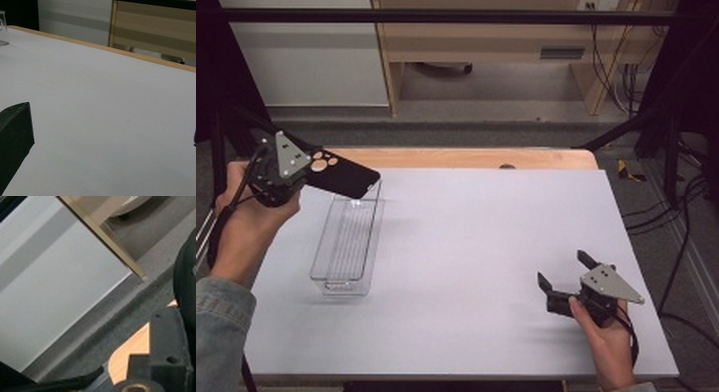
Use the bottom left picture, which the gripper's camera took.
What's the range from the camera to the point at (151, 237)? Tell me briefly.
About 5.7 ft.

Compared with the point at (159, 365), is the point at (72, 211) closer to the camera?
no

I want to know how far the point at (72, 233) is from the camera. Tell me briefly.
Roughly 4.5 ft from the viewpoint.

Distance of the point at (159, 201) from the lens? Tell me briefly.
It's roughly 6.2 ft from the lens.

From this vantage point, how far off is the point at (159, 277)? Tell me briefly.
The point at (159, 277) sits about 5.0 ft away.

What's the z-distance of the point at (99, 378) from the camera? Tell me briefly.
Around 4.7 ft.

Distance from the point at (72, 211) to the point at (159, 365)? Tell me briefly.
roughly 4.3 ft

